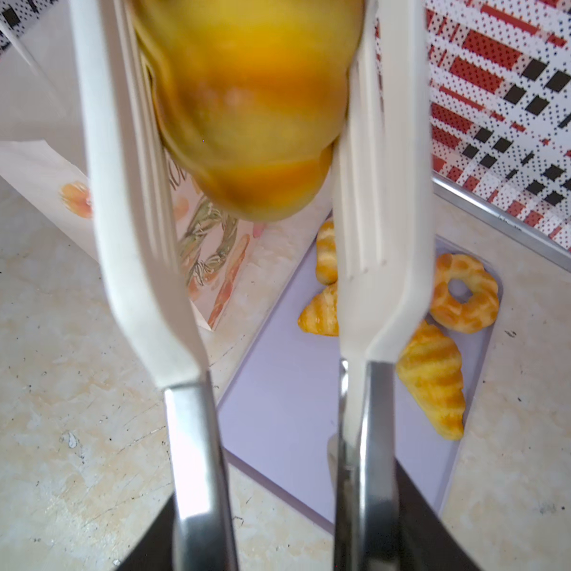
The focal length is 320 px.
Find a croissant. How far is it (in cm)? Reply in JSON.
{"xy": [428, 367], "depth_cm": 36.5}
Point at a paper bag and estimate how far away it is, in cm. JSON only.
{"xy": [19, 117], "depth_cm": 21.8}
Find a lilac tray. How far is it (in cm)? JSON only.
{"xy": [279, 403], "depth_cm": 38.4}
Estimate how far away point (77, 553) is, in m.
0.324
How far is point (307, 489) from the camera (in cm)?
35.4
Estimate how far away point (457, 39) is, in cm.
40.4
